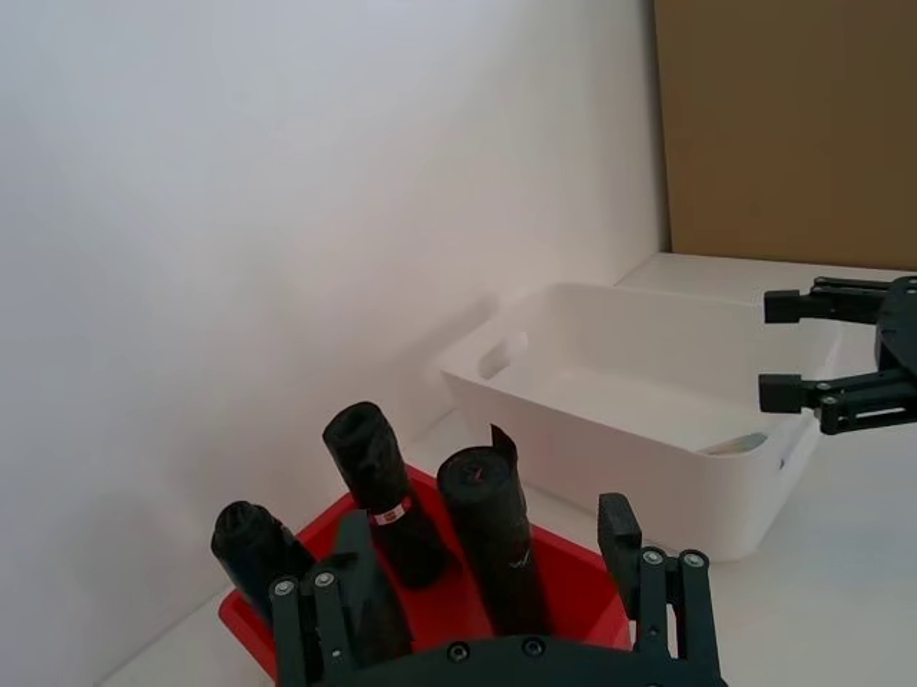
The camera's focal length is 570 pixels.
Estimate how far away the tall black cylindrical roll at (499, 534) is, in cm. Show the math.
Physical size ≈ 4.0 cm
Opposite edges: (461, 542), (530, 528)
Size in pixels = √((530 - 461)² + (542 - 528)²) = 70 px
Depth = focal length × physical size / size in pixels = 570 × 4.0 / 70 = 32.6 cm
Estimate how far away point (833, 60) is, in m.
0.64
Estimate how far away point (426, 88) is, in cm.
55.6
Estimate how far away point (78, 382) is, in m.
0.40
